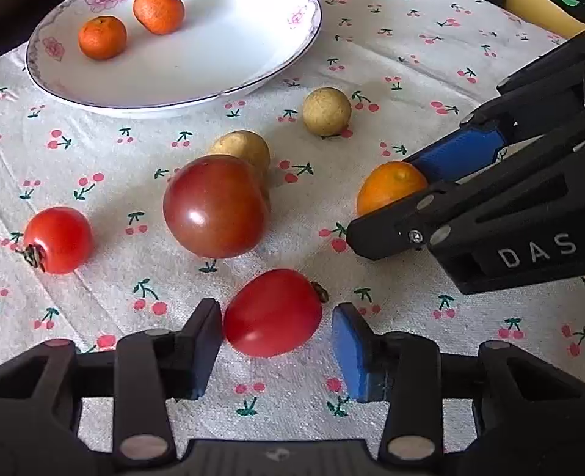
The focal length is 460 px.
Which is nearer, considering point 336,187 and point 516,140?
point 516,140

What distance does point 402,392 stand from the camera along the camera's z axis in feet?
0.261

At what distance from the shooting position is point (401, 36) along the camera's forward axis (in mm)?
289

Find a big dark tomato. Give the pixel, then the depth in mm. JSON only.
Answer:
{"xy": [215, 206], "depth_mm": 160}

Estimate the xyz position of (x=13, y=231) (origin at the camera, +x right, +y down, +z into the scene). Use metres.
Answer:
(-0.131, -0.001, 0.186)

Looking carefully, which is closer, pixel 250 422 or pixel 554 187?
pixel 554 187

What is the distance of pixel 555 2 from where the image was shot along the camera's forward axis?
1.604ft

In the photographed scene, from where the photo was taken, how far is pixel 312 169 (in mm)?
217

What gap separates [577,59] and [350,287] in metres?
0.127

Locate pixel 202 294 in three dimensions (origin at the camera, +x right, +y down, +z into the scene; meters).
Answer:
(-0.035, 0.023, 0.176)

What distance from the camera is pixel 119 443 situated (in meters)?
0.062

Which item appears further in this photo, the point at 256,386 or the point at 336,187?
the point at 336,187

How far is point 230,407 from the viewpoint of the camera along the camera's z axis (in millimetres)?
150

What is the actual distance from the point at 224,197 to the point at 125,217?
62 millimetres

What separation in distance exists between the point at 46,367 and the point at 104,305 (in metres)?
0.094

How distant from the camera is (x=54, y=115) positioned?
232mm

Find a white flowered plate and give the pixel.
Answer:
[250,70]

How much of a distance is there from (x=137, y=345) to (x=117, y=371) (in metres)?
0.011

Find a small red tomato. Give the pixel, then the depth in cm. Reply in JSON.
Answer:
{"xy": [273, 311], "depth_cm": 14.2}

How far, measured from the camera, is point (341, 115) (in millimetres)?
218

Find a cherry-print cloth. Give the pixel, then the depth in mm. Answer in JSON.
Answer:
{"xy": [426, 38], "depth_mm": 286}
